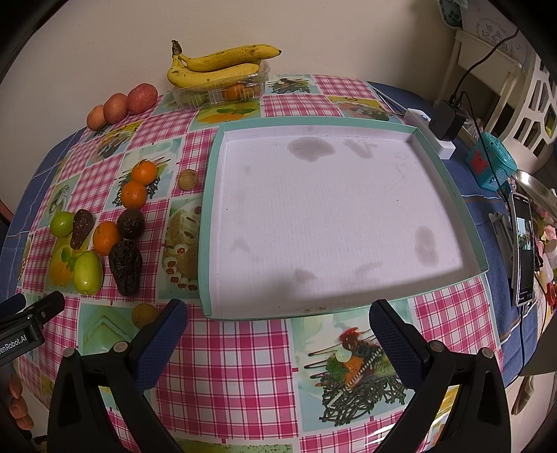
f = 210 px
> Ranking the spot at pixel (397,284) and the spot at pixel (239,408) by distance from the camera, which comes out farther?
For the spot at pixel (397,284) versus the spot at pixel (239,408), the deeper object is the spot at pixel (397,284).
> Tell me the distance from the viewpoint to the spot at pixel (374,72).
The distance between the lens and the spot at pixel (374,72) is 38.6 centimetres.
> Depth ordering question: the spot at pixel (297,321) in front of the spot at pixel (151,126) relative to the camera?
yes
